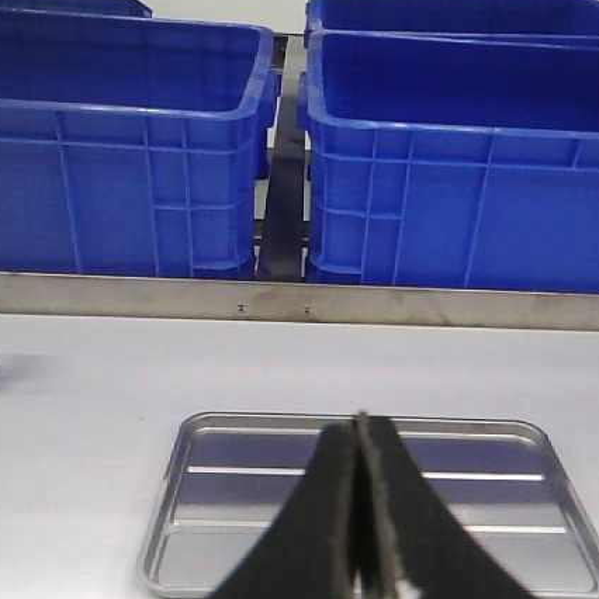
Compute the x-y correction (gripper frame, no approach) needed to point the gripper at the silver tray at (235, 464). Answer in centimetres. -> left: 7.2 and down: 17.9
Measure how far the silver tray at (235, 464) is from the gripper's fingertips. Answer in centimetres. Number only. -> 32.0
